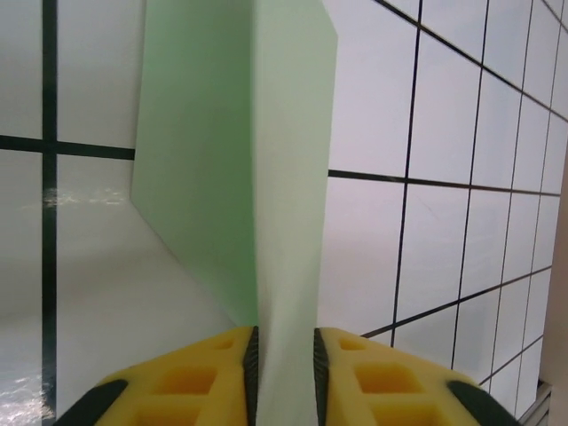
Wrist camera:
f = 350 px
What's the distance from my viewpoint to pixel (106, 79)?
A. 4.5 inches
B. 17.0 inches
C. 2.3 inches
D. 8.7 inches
A. 4.5 inches
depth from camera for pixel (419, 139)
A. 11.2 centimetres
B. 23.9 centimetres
B. 23.9 centimetres
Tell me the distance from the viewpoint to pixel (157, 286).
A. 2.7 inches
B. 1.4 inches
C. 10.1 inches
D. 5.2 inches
D. 5.2 inches
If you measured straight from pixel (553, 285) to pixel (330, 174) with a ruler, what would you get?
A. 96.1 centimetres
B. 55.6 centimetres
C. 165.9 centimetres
B. 55.6 centimetres
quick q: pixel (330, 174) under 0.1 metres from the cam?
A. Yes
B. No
B. No
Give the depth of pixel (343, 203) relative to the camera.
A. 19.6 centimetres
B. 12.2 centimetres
A. 19.6 centimetres
